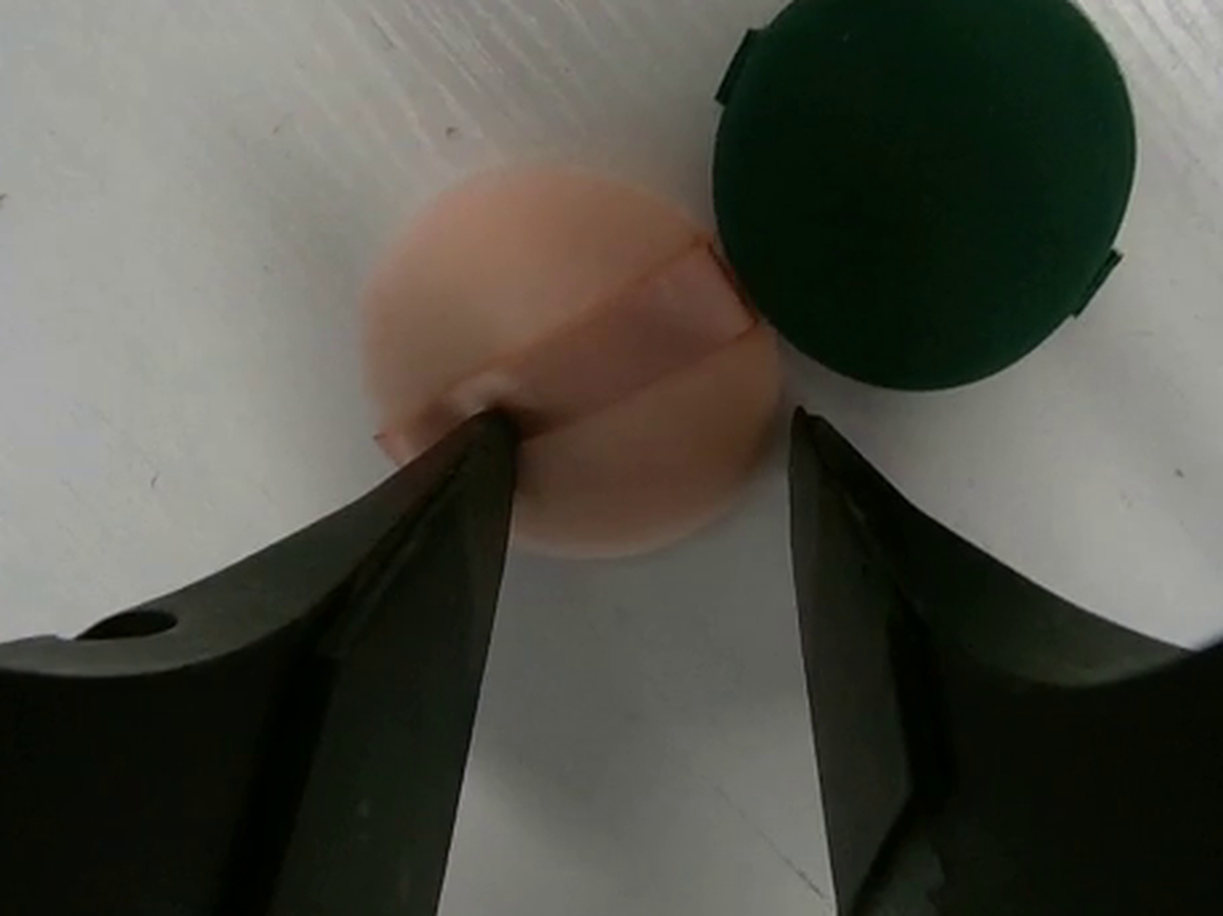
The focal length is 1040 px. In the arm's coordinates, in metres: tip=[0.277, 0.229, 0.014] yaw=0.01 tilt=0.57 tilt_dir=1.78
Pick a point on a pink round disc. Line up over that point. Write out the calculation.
Pink round disc: pixel (547, 296)
Where the gripper would land: (649, 439)
Error right in the picture ≈ -0.013 m
Error up in the picture ≈ 0.022 m
Picture right, in the arm's axes = (cos(yaw), sin(yaw)) = (cos(0.01), sin(0.01)) = (1.000, 0.010)
Picture up, in the arm's axes = (-sin(yaw), cos(yaw)) = (-0.010, 1.000)
Move = error right × picture right + error up × picture up = -0.013 × (1.000, 0.010) + 0.022 × (-0.010, 1.000) = (-0.013, 0.022) m
New position = tip + move = (0.277, 0.229) + (-0.013, 0.022) = (0.264, 0.251) m
Distance to move = √((-0.013)² + 0.022²) = 0.026 m
Lined up before the move (within 0.02 m)? 0.026 ≥ 0.02, so no
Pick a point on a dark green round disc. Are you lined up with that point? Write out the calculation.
Dark green round disc: pixel (924, 142)
Where the gripper would land: (649, 439)
Error right in the picture ≈ 0.035 m
Error up in the picture ≈ 0.045 m
Picture right, in the arm's axes = (cos(yaw), sin(yaw)) = (cos(0.01), sin(0.01)) = (1.000, 0.010)
Picture up, in the arm's axes = (-sin(yaw), cos(yaw)) = (-0.010, 1.000)
Move = error right × picture right + error up × picture up = 0.035 × (1.000, 0.010) + 0.045 × (-0.010, 1.000) = (0.035, 0.045) m
New position = tip + move = (0.277, 0.229) + (0.035, 0.045) = (0.312, 0.274) m
Distance to move = √(0.035² + 0.045²) = 0.057 m
Lined up (within 0.02 m)? 0.057 ≥ 0.02, so no
